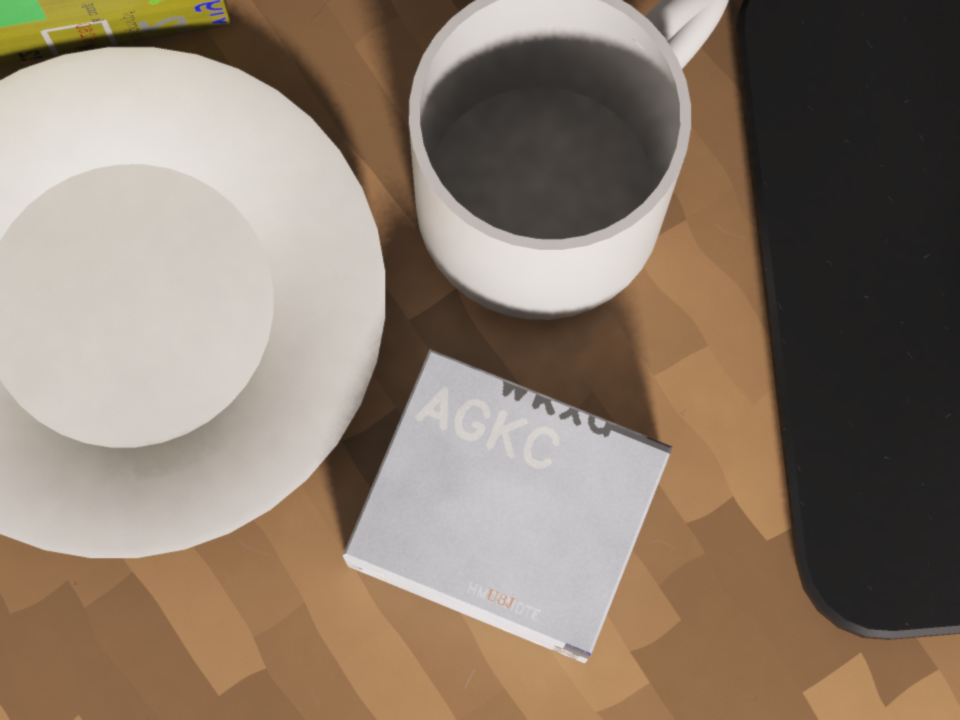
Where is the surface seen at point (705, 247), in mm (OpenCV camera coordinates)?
(71, -36, 664)

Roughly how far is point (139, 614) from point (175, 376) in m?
0.074

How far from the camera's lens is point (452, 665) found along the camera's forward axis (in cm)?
63.6

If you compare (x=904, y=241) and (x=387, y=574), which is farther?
(x=904, y=241)

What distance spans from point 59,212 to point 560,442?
176 millimetres

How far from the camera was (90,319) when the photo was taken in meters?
0.654

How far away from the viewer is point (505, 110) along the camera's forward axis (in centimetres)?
66.9

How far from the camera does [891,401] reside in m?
0.644

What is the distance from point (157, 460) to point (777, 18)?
0.240 m

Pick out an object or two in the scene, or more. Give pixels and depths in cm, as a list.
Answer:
- box [507, 506]: 61.6 cm
- plate [171, 301]: 65.5 cm

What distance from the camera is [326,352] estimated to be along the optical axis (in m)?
0.644

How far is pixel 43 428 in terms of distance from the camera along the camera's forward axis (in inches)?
25.42

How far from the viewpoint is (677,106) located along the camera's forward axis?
59.0 centimetres

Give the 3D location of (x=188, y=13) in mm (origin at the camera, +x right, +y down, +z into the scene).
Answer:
(-92, -109, 661)

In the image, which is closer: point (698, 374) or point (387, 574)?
point (387, 574)

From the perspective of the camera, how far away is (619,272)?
2.062 ft

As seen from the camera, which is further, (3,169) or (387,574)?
(3,169)

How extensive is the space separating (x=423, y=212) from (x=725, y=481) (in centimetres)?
12.6
